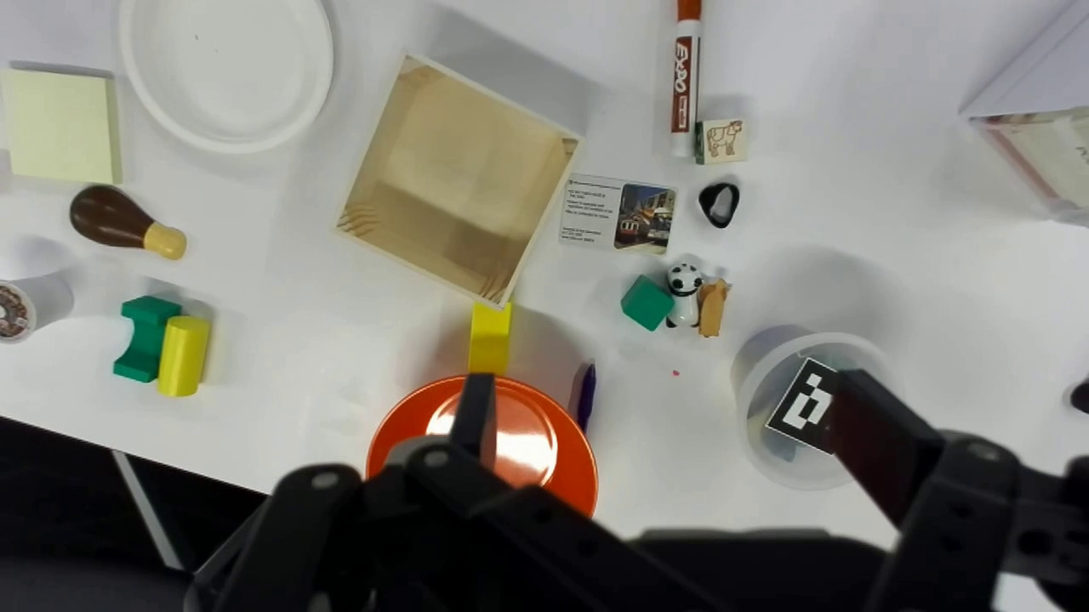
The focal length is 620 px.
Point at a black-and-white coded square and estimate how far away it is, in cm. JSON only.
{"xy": [800, 419], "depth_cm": 44.4}
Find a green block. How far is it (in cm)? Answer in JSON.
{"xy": [648, 300], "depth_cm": 47.7}
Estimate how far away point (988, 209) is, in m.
0.475
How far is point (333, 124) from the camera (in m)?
0.473
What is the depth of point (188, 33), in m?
0.454
